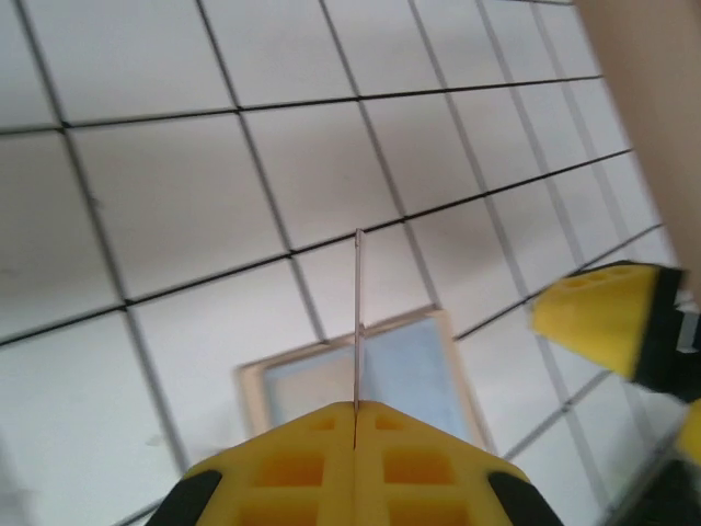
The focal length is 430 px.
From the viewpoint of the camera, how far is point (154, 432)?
218mm

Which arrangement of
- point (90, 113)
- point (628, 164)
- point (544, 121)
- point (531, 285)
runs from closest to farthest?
1. point (90, 113)
2. point (531, 285)
3. point (544, 121)
4. point (628, 164)

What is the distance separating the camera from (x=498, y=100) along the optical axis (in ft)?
1.390

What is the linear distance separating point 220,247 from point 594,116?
48.1 cm

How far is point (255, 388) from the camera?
24.3 cm

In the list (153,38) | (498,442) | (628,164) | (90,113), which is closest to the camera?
(90,113)

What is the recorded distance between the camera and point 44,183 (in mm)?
217

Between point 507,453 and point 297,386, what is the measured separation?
18.8 cm

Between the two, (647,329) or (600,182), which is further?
(600,182)

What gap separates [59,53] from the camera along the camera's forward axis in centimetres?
23.3

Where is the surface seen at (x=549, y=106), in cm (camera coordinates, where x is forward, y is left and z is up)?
(46.7, -21.8, 17.2)

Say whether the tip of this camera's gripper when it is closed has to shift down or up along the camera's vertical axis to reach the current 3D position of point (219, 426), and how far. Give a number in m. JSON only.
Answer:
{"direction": "down", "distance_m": 0.053}

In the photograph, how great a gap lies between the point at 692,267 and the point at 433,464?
637 mm

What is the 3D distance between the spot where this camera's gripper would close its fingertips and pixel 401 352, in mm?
211

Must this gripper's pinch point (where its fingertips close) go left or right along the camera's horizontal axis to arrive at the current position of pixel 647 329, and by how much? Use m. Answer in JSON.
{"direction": "right", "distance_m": 0.144}

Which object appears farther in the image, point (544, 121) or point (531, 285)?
point (544, 121)

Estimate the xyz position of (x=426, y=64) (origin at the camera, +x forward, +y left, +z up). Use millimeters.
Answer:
(381, -69, 178)

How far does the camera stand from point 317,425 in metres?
0.080

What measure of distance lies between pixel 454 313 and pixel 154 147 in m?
0.236

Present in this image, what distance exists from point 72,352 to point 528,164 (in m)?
0.405

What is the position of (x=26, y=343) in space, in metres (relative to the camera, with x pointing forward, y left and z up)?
(0.199, 0.150, -0.036)

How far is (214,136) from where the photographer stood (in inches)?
10.51

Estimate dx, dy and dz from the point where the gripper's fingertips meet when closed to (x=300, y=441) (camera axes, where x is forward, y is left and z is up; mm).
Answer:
(-20, 10, 4)

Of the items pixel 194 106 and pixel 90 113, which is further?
pixel 194 106

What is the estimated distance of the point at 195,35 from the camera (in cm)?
27.5

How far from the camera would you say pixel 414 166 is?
34.8 cm

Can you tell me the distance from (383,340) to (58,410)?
187 millimetres
